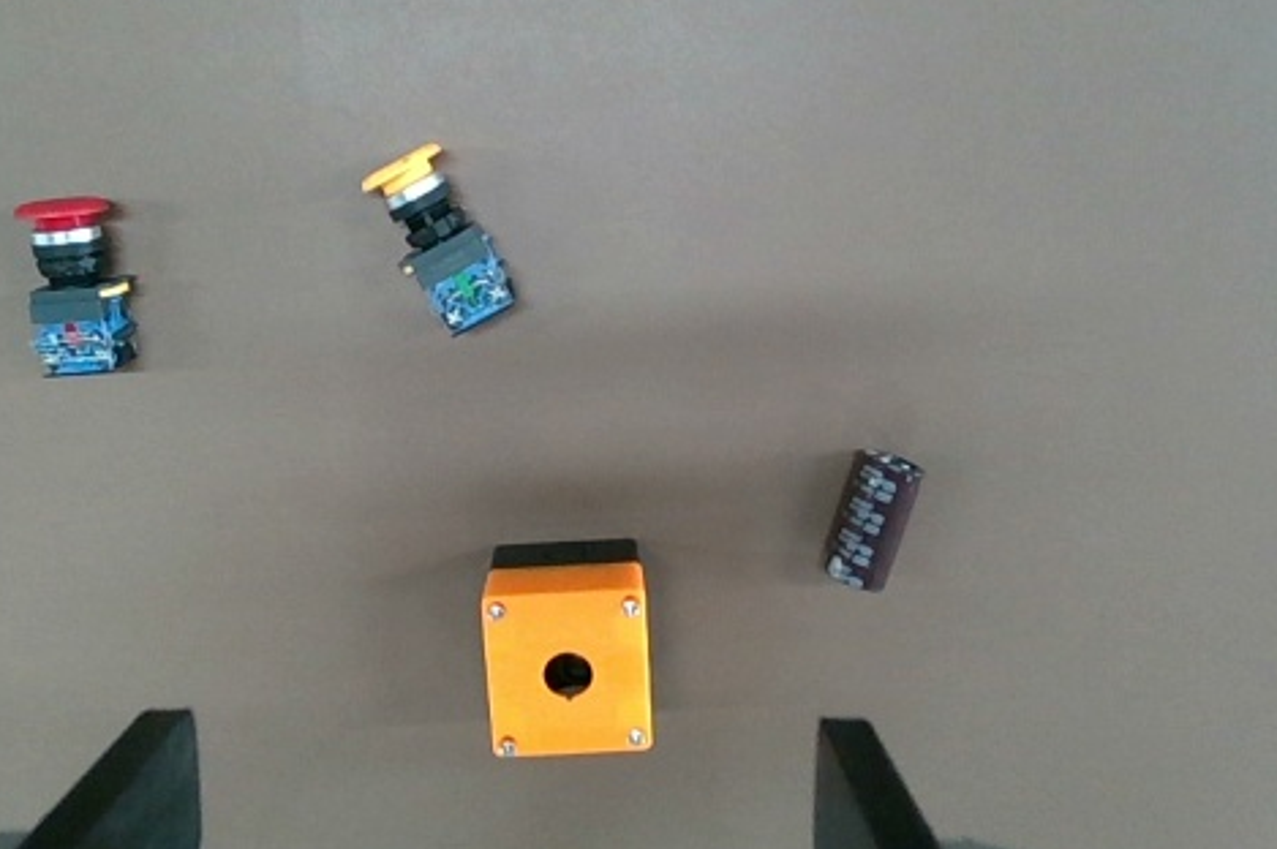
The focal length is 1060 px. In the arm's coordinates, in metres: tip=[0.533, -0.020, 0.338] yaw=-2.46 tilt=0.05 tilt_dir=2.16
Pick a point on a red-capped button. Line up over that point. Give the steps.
Red-capped button: pixel (55, 213)
Where the gripper would land: (560, 366)
Gap right in the image ≈ -0.218 m
Gap up in the image ≈ 0.075 m
Image right, in the arm's axes = (cos(yaw), sin(yaw)) = (cos(-2.46), sin(-2.46)) = (-0.777, -0.630)
Image up, in the arm's axes = (-sin(yaw), cos(yaw)) = (0.630, -0.777)
Move = gap right × image right + gap up × image up = -0.218 × (-0.777, -0.630) + 0.075 × (0.630, -0.777) = (0.217, 0.079) m
Target = tip + move = (0.533, -0.020) + (0.217, 0.079) = (0.750, 0.059) m
Length of the move = √(0.217² + 0.079²) = 0.231 m
Lined up to begin with (within 0.02 m)? 0.231 ≥ 0.02, so no
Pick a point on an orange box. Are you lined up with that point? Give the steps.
Orange box: pixel (564, 602)
Where the gripper would land: (560, 366)
Gap right in the image ≈ 0.003 m
Gap up in the image ≈ -0.095 m
Image right, in the arm's axes = (cos(yaw), sin(yaw)) = (cos(-2.46), sin(-2.46)) = (-0.777, -0.630)
Image up, in the arm's axes = (-sin(yaw), cos(yaw)) = (0.630, -0.777)
Move = gap right × image right + gap up × image up = 0.003 × (-0.777, -0.630) + (-0.095) × (0.630, -0.777) = (-0.062, 0.072) m
Target = tip + move = (0.533, -0.020) + (-0.062, 0.072) = (0.471, 0.052) m
Length of the move = √((-0.062)² + 0.072²) = 0.095 m
Lined up (within 0.02 m)? 0.095 ≥ 0.02, so no
